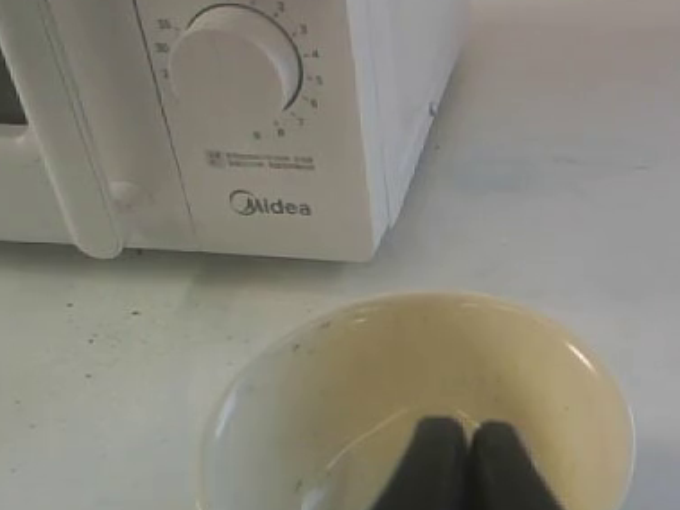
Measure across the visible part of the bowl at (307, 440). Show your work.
Real span ~ 12.8 cm
Edge pixels: (200, 476), (620, 391)
Apparent span = sqrt((620 - 200)**2 + (476 - 391)**2) = 429 px
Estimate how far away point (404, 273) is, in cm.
41.8
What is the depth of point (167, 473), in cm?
32.8
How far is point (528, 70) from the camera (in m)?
0.596
